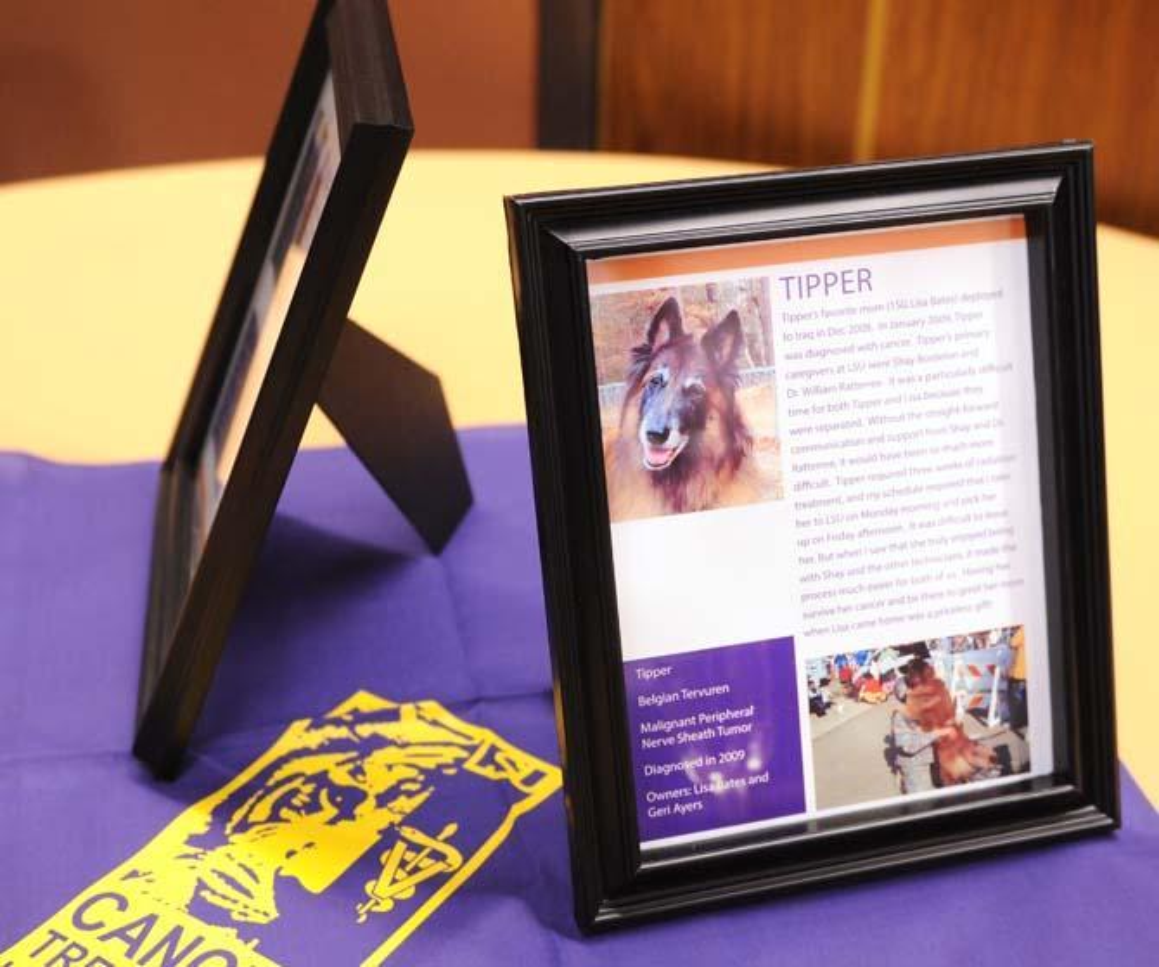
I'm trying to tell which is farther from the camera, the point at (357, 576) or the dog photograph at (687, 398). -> point at (357, 576)
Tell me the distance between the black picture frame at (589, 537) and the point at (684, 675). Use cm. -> 7.7
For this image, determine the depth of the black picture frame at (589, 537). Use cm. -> 94.9
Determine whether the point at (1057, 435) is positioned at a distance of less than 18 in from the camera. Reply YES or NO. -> NO
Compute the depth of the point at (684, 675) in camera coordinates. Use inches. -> 38.5
